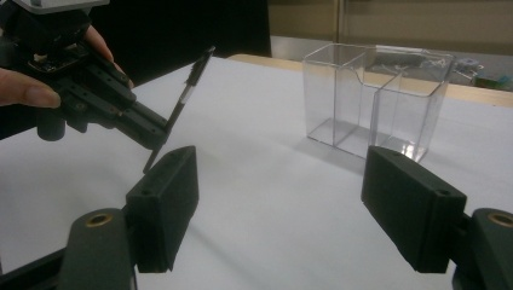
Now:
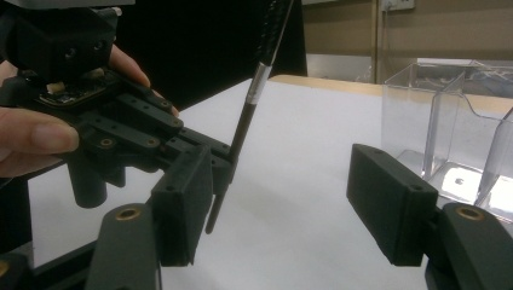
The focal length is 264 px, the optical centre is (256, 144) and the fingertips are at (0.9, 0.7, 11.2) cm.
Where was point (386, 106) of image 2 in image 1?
[307, 80]
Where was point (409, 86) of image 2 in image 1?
[329, 62]
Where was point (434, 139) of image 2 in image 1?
[340, 106]
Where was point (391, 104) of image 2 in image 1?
[311, 78]
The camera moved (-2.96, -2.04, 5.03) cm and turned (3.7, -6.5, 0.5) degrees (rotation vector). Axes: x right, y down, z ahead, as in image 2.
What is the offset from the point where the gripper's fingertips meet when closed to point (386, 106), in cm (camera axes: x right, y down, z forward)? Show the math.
Match in image 1: (307, 80)
Lens distortion: small
Corrected for the turn = (307, 80) rotated by (-3.7, 6.5, -0.5) degrees = (337, 96)
Shift in x = 337 − 386 = -49 px
Pixels from centre = 337 − 256 = 81 px
Depth = (focal length × move right − pixels from centre × move ahead) / shift = (264 × (-2.96) − 81 × 5.03) / (-49) = (-781.44 − 407.43) / (-49) = -1188.87 / (-49) = 24.3 cm
Right of the camera = (x − centre x) × depth / focal length = (386 − 256) × 24.3 / 264 = 12.0 cm
Down from the camera = (y − centre y) × depth / focal length = (106 − 144) × 24.3 / 264 = -3.5 cm
Offset = (right, down, depth) − fingertips = (12.0, -3.5, 24.3) − (0.9, 0.7, 11.2) = (11.1, -4.2, 13.1) cm
Between the fingers? no
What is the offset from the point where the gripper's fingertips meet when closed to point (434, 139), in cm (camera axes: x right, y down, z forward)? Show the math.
Match in image 1: (340, 106)
Lens distortion: small
Corrected for the turn = (340, 106) rotated by (-3.7, 6.5, -0.5) degrees = (373, 121)
Shift in x = 373 − 434 = -61 px
Pixels from centre = 373 − 256 = 117 px
Depth = (focal length × move right − pixels from centre × move ahead) / shift = (264 × (-2.96) − 117 × 5.03) / (-61) = (-781.44 − 588.51) / (-61) = -1369.95 / (-61) = 22.5 cm
Right of the camera ≈ 15.4 cm
Down from the camera ≈ -0.5 cm
Offset = (right, down, depth) − fingertips = (15.4, -0.5, 22.5) − (0.9, 0.7, 11.2) = (14.5, -1.2, 11.3) cm
Between the fingers? no
